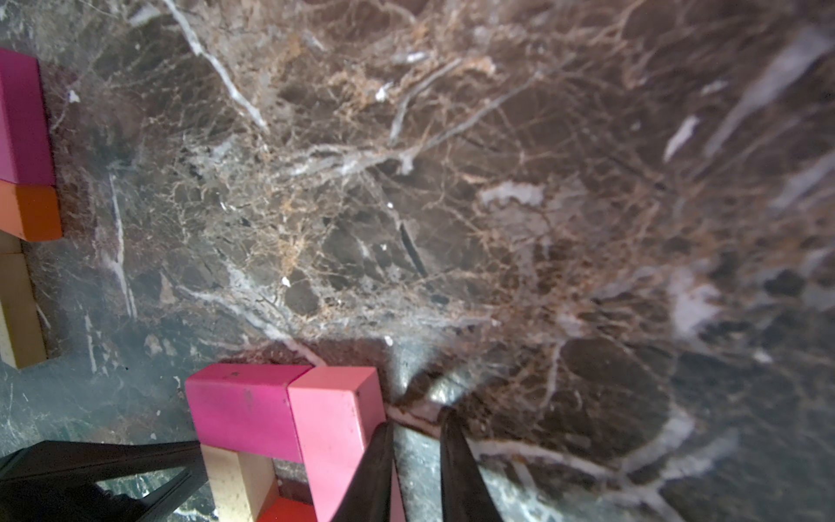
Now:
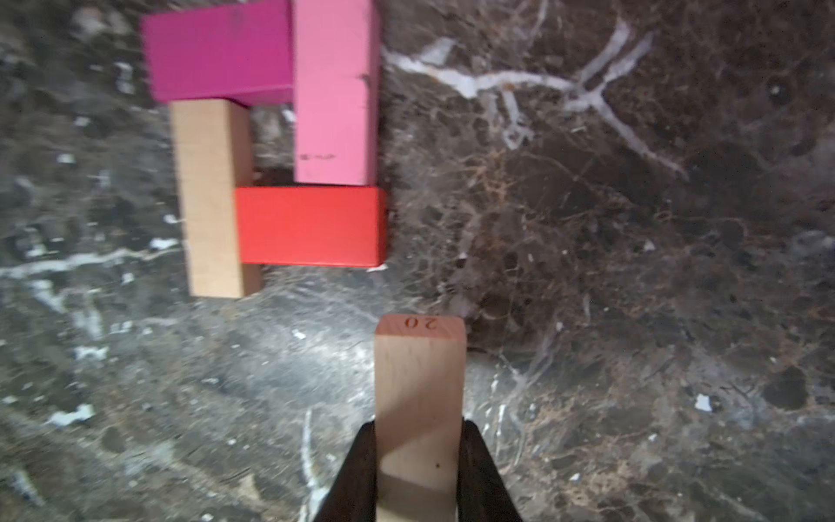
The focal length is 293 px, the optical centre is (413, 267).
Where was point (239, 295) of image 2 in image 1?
out of view
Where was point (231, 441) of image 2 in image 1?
out of view
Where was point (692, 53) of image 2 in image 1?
[826, 471]
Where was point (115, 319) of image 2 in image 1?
out of view
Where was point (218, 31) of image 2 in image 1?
[223, 401]
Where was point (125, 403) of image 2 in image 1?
out of view
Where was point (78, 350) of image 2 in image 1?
out of view
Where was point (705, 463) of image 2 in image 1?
out of view
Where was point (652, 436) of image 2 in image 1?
out of view
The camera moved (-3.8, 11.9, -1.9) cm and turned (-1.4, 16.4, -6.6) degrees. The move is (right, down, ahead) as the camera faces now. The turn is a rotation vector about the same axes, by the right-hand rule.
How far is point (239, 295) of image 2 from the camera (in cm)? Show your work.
Match in image 1: out of view, so can't triangulate
Depth by eye ≈ 12.7 cm
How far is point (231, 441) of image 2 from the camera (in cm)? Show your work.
Match in image 1: out of view, so can't triangulate
Depth by eye ≈ 15.8 cm
